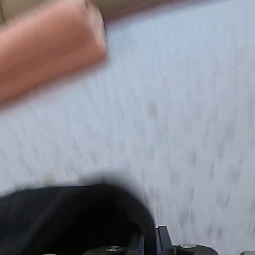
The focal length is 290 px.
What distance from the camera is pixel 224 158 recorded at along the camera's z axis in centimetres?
32.8

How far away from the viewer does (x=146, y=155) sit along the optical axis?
0.386 m

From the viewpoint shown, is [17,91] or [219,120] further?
[17,91]

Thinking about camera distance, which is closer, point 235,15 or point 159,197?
point 159,197

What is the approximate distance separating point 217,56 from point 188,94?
151 mm

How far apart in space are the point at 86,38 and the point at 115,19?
1.788 feet

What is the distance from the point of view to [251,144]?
0.329m

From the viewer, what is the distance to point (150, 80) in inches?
23.09

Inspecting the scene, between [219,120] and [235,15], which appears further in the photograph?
[235,15]

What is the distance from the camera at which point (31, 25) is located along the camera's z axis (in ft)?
2.617

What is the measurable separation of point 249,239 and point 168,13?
0.981m

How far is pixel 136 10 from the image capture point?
124.2 centimetres

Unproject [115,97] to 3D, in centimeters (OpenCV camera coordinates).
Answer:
(-2.4, -5.8, 57.5)

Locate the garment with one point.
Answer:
(18, 225)

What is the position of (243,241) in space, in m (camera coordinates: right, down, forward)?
(0.101, 0.098, 0.230)

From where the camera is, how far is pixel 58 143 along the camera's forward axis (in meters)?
0.507

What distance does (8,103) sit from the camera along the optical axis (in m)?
0.833

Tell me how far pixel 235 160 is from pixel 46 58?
63.3cm
